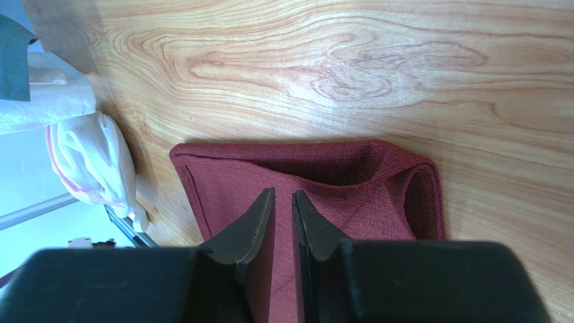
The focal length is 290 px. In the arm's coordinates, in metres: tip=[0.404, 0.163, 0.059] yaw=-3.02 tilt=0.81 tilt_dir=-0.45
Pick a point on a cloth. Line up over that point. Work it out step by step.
Cloth: pixel (350, 181)
Going straight down, the gripper lands at: (325, 166)
Gap right in the image ≈ 0.017 m
Gap up in the image ≈ -0.004 m
Image right, in the arm's axes = (cos(yaw), sin(yaw)) = (cos(-3.02), sin(-3.02)) = (-0.993, -0.121)
Image up, in the arm's axes = (-sin(yaw), cos(yaw)) = (0.121, -0.993)
Move = gap right × image right + gap up × image up = 0.017 × (-0.993, -0.121) + (-0.004) × (0.121, -0.993) = (-0.017, 0.002) m
Target = tip + move = (0.404, 0.163) + (-0.017, 0.002) = (0.387, 0.165) m
Length of the move = √((-0.017)² + 0.002²) = 0.017 m
Lined up to begin with (within 0.02 m)? 0.017 < 0.02, so yes
